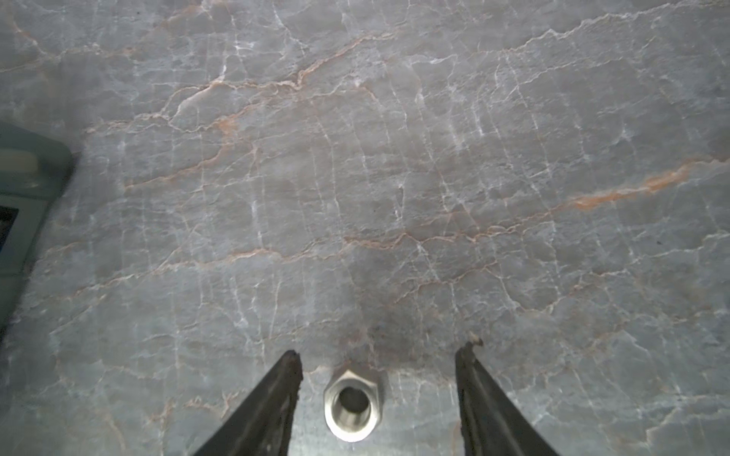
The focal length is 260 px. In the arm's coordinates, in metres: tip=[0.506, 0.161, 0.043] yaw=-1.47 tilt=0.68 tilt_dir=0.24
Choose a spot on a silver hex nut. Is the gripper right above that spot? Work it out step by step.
Silver hex nut: pixel (352, 405)
Where the gripper would land: (379, 346)
Gap right in the image ~ -0.013 m
Gap up in the image ~ -0.024 m
Image right, in the arm's axes = (cos(yaw), sin(yaw)) = (cos(-1.47), sin(-1.47)) = (0.101, -0.995)
Image up, in the arm's axes = (-sin(yaw), cos(yaw)) = (0.995, 0.101)
Move = gap right * image right + gap up * image up = -0.013 * (0.101, -0.995) + (-0.024) * (0.995, 0.101) = (-0.025, 0.011) m
Target = tip + move = (0.506, 0.161) + (-0.025, 0.011) = (0.481, 0.172) m
Distance to move = sqrt((-0.025)**2 + 0.011**2) = 0.027 m
Lined up (within 0.02 m)? 0.027 >= 0.02, so no
